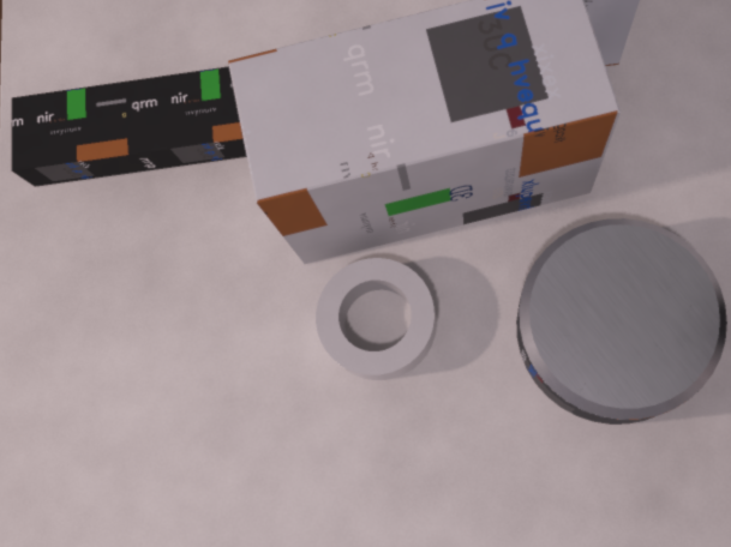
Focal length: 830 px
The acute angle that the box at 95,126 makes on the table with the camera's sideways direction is 6°.
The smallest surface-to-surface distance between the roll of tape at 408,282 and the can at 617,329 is 36 mm.
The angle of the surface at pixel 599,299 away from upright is 90°.
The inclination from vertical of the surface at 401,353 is 90°.
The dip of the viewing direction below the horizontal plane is 74°.
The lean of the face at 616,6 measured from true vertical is 0°.
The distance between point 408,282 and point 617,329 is 92 mm.
